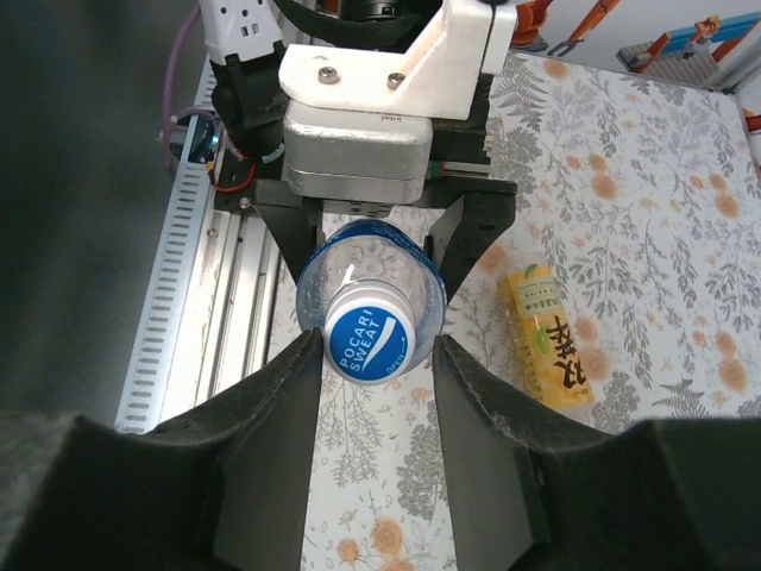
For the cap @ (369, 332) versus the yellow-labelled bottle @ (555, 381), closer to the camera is the cap.
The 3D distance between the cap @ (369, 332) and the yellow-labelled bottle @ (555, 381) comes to 39.0 cm.
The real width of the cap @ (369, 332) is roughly 2.8 cm.
